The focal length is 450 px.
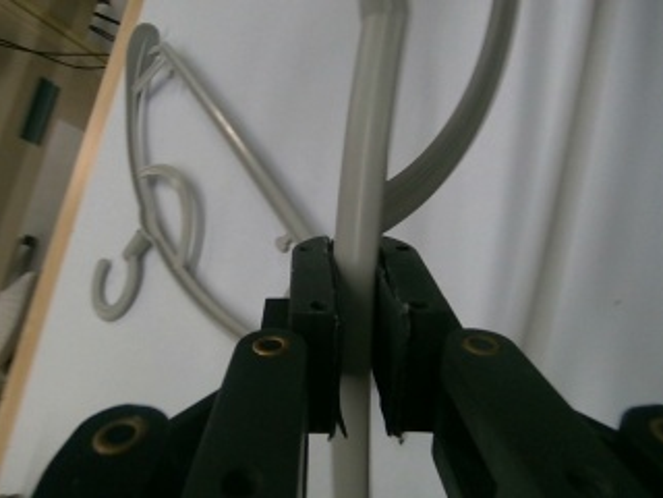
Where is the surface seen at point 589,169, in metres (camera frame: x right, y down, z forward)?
(0.102, -0.032, 0.183)

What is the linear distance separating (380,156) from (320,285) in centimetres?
3.0

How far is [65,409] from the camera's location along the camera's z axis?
34.2 cm

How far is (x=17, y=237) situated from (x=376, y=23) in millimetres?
1509

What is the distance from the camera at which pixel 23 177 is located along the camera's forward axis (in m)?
1.298

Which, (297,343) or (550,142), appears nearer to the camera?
(297,343)

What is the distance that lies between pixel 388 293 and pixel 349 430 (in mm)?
29

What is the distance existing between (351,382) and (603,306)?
122 millimetres

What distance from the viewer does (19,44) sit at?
1.308 meters

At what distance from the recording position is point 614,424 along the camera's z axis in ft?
0.510

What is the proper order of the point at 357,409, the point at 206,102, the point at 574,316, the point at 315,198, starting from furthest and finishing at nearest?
the point at 206,102 > the point at 315,198 > the point at 574,316 > the point at 357,409

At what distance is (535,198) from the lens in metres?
0.192

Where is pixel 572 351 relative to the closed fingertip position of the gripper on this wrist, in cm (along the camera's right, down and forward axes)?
(8.5, 3.0, 5.5)

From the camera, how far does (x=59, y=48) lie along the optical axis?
1407mm

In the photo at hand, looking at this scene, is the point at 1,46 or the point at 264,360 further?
the point at 1,46

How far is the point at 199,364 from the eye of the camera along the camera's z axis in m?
0.274

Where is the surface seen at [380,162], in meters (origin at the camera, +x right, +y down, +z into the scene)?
(0.010, -0.018, 0.094)

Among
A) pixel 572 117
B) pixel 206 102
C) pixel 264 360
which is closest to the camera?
pixel 264 360

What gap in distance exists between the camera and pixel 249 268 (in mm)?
274

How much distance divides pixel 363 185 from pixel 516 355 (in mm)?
43

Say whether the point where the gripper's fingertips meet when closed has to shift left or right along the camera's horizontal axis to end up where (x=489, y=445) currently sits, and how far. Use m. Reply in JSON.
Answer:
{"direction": "right", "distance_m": 0.017}

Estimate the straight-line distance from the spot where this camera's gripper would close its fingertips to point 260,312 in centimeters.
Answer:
15.3

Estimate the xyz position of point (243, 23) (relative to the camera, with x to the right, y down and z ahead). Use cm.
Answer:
(-7.2, -18.2, 35.9)

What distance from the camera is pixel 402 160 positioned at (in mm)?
235

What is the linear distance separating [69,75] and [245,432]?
1.726 meters

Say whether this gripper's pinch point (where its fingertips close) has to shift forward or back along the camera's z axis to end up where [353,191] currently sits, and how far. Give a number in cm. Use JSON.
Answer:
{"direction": "back", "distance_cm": 2.0}

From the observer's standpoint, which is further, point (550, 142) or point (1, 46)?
point (1, 46)
